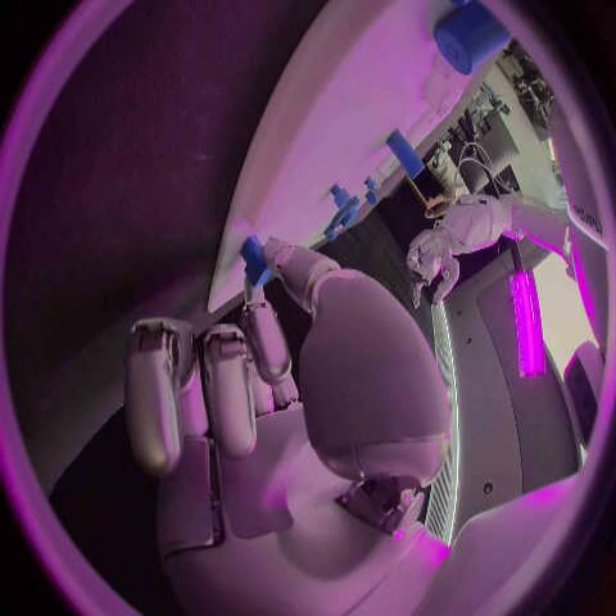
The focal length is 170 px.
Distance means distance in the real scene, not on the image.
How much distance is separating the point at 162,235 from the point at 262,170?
0.051 m

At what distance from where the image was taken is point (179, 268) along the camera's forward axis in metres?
0.087

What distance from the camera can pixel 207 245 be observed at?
0.094 meters

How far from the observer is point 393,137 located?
4.10 inches

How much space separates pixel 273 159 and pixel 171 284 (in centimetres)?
8.5

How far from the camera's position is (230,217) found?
85mm

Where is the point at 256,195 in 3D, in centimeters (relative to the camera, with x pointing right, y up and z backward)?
(-2.2, 4.2, -7.3)

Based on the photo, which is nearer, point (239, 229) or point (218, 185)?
point (218, 185)

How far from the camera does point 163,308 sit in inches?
3.96

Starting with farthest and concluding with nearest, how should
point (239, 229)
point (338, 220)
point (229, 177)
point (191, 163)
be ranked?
point (338, 220), point (239, 229), point (229, 177), point (191, 163)

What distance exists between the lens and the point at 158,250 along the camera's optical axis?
0.064 m

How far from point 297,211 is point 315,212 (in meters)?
0.046

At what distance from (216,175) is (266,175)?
2.2 cm

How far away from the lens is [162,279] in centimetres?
8.0

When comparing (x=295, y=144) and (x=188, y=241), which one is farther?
(x=188, y=241)

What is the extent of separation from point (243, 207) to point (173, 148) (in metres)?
0.043

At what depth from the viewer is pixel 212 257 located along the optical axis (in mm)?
108

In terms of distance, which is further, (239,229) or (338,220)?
(338,220)

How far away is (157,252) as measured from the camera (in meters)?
0.064

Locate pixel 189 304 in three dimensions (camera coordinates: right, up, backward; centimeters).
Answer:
(-9.7, 0.2, -13.0)

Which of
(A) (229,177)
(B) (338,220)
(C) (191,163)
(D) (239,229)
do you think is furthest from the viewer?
(B) (338,220)

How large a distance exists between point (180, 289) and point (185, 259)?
0.087ft

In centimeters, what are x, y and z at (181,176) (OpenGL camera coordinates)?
(-4.5, 4.0, -4.9)
